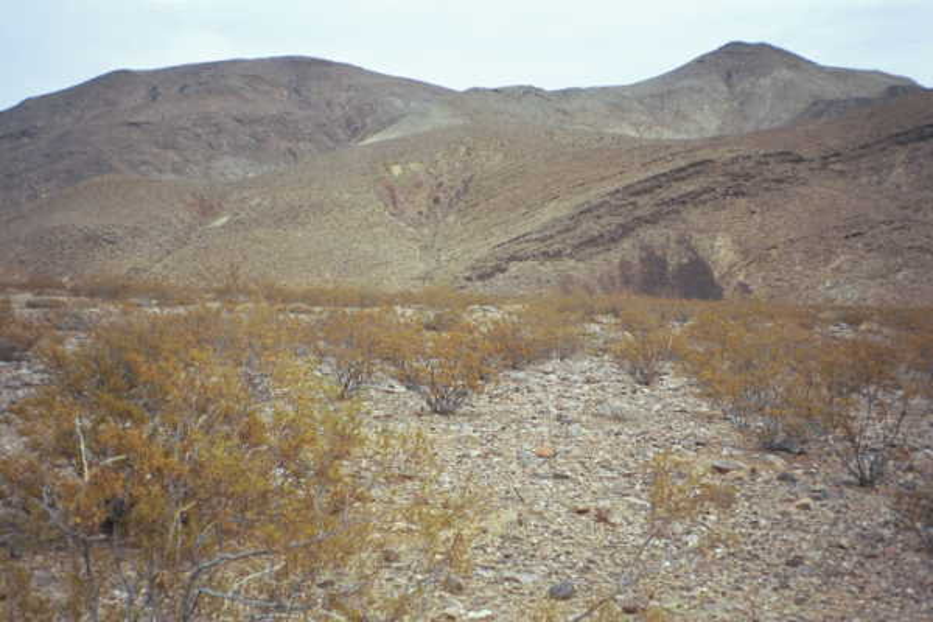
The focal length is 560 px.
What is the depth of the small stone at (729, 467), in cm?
579.7
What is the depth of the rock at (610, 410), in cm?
748.0
